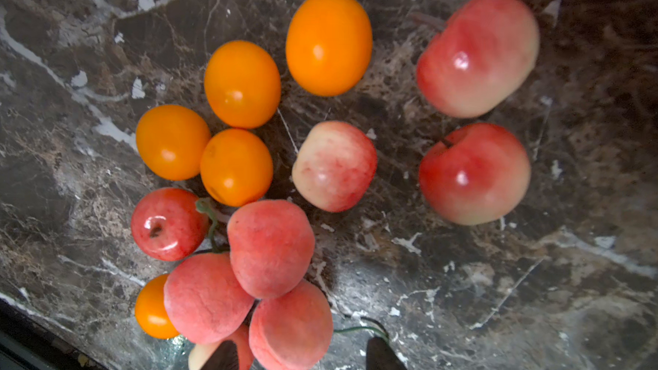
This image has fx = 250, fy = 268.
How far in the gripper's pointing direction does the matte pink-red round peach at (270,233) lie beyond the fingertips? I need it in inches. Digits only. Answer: 0.9
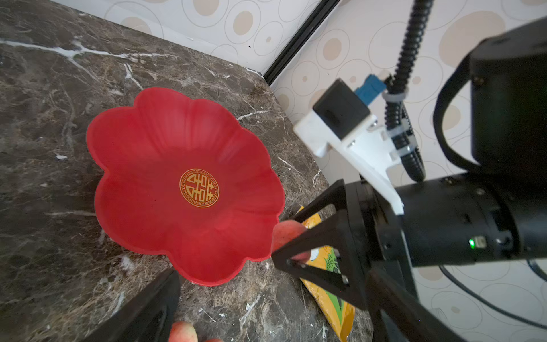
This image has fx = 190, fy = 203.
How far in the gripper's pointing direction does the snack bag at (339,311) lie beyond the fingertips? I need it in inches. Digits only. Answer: 5.0
